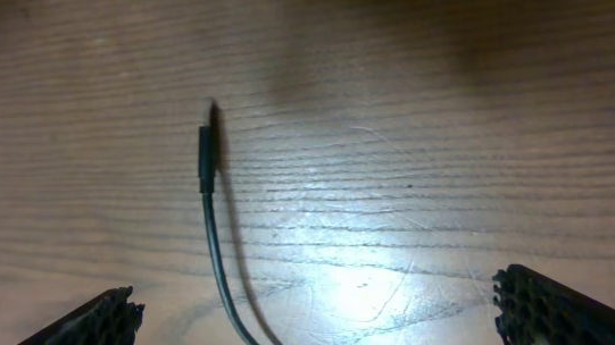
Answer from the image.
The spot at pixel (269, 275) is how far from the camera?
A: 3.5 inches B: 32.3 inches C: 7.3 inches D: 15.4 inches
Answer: C: 7.3 inches
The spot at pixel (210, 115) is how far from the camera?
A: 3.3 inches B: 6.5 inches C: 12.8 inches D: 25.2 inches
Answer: B: 6.5 inches
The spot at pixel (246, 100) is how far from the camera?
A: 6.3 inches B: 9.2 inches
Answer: A: 6.3 inches
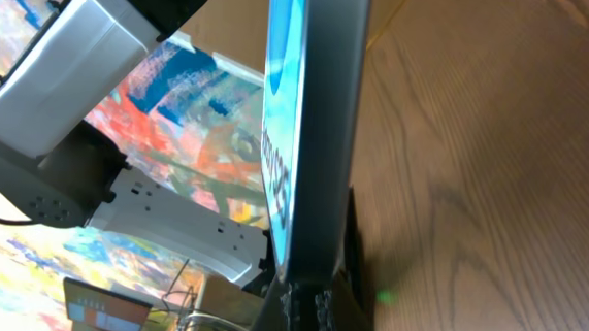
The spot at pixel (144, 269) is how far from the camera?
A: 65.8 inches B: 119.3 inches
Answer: A: 65.8 inches
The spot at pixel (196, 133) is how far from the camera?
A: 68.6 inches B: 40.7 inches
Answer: B: 40.7 inches
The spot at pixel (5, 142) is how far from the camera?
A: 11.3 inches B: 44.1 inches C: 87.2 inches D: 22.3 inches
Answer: A: 11.3 inches
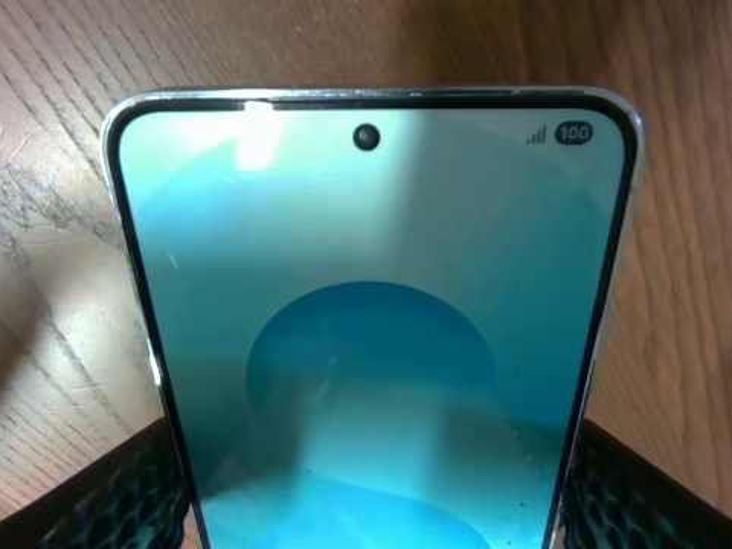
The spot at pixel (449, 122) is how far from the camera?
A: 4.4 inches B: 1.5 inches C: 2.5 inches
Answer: C: 2.5 inches
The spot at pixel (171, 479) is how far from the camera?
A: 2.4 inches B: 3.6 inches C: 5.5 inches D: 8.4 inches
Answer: B: 3.6 inches
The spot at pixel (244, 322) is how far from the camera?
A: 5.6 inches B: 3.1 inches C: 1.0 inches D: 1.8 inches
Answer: B: 3.1 inches
